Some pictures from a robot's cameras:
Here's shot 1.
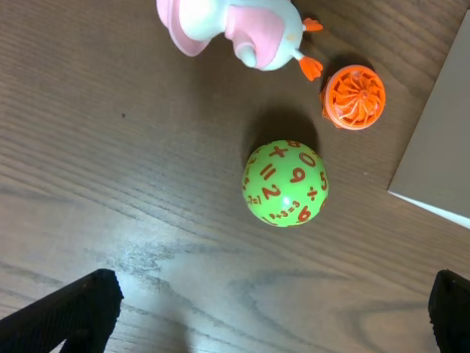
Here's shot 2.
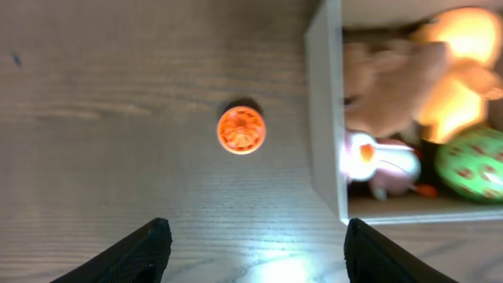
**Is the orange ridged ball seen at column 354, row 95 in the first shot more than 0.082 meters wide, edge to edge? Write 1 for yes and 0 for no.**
0

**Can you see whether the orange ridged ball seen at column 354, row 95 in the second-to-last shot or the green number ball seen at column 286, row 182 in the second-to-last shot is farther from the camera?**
orange ridged ball

